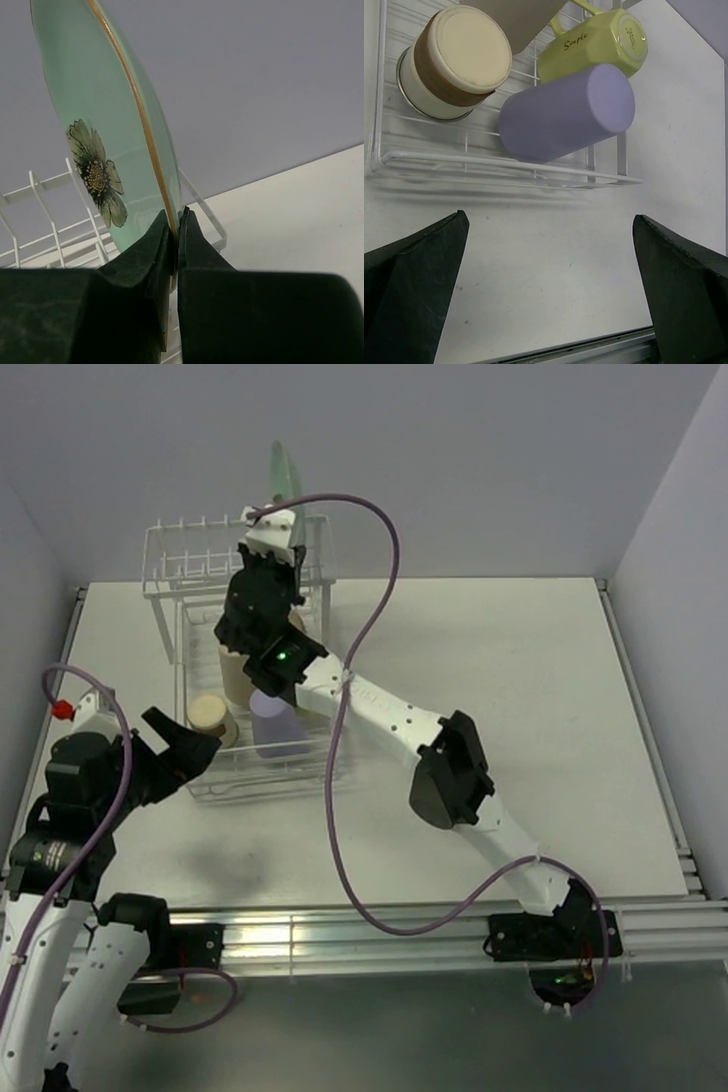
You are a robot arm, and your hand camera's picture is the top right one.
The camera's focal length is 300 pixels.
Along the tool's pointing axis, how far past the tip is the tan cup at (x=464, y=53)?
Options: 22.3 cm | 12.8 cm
12.8 cm
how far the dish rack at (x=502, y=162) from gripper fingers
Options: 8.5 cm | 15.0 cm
8.5 cm
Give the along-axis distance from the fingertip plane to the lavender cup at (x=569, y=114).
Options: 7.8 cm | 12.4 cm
12.4 cm
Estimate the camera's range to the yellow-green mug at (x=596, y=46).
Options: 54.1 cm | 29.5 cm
29.5 cm
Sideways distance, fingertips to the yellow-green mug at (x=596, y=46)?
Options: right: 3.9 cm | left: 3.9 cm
right: 3.9 cm
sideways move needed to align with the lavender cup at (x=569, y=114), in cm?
right: 1.2 cm
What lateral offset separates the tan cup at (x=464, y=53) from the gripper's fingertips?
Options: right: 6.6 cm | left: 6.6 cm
left: 6.6 cm
